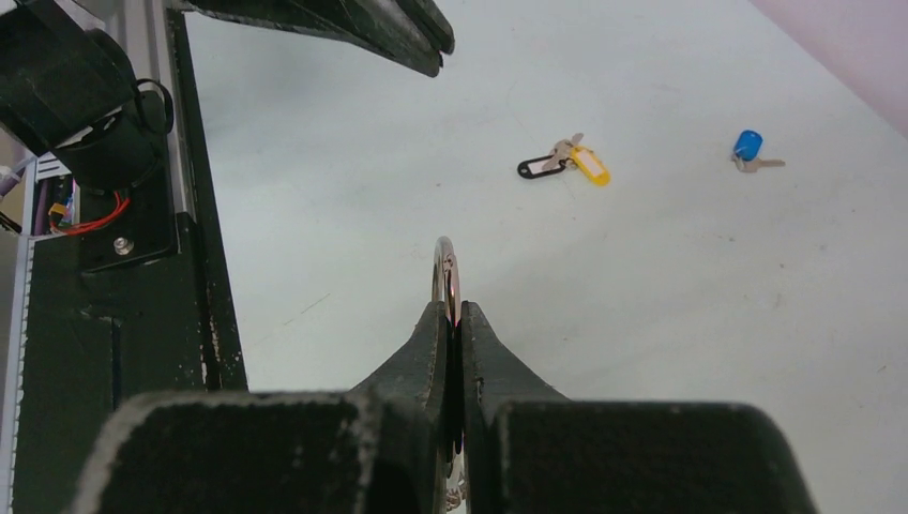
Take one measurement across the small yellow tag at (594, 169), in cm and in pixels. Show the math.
Actual span ≈ 4.9 cm
Edge pixels: (574, 147), (607, 184)
Span in the image = √((607 − 574)² + (184 − 147)²) = 50 px
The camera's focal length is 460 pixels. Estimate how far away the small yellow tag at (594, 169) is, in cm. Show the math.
Distance from the camera = focal length × actual span ÷ span in the image = 460 × 4.9 ÷ 50 = 45.1 cm
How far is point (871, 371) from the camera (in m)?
0.364
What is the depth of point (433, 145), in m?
0.455
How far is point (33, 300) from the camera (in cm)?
34.9
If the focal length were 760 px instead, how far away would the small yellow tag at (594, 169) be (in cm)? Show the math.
Distance from the camera = focal length × actual span ÷ span in the image = 760 × 4.9 ÷ 50 = 74.5 cm
